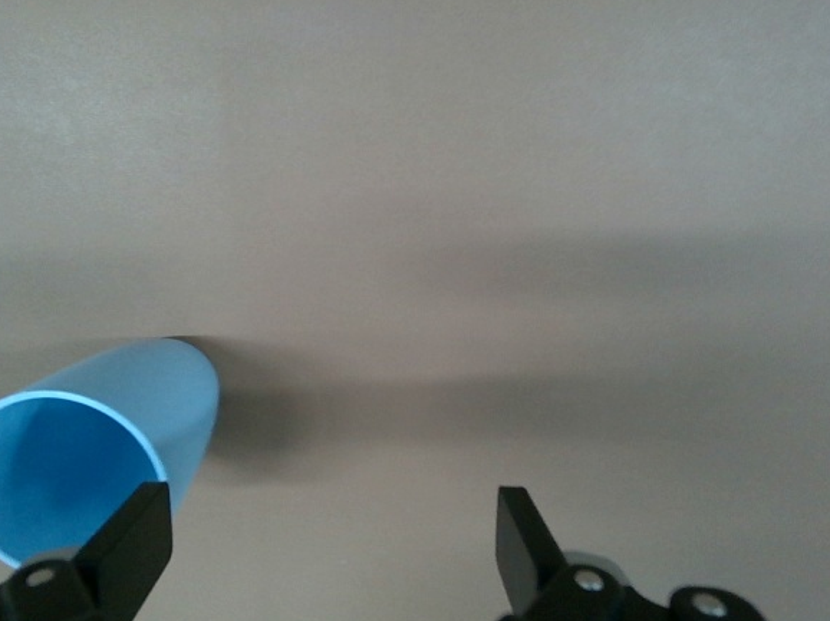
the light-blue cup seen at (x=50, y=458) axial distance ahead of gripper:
3.3 in
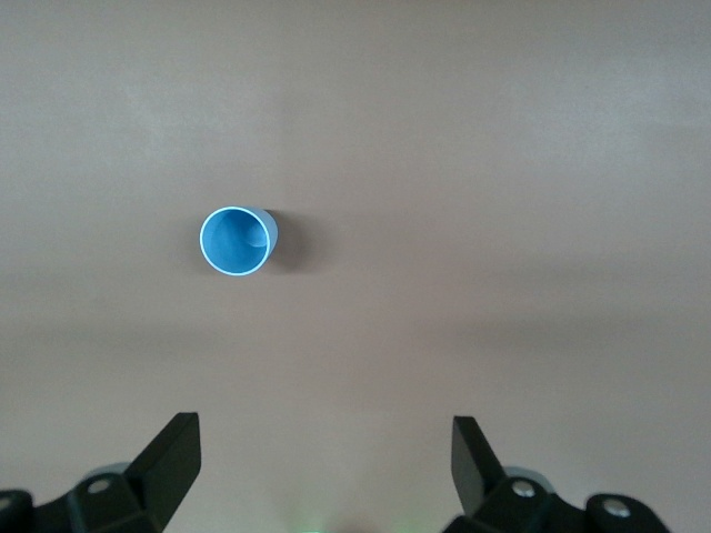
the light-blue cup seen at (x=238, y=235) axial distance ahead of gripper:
16.5 in
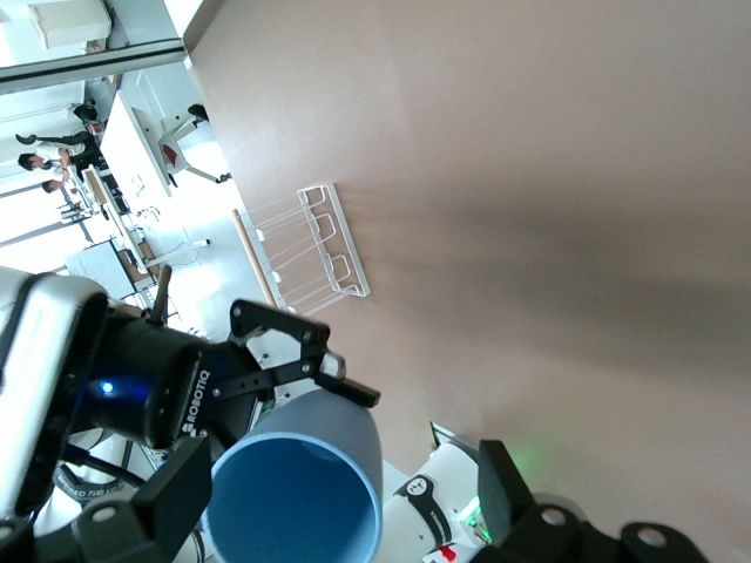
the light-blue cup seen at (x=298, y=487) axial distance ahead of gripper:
3.7 in
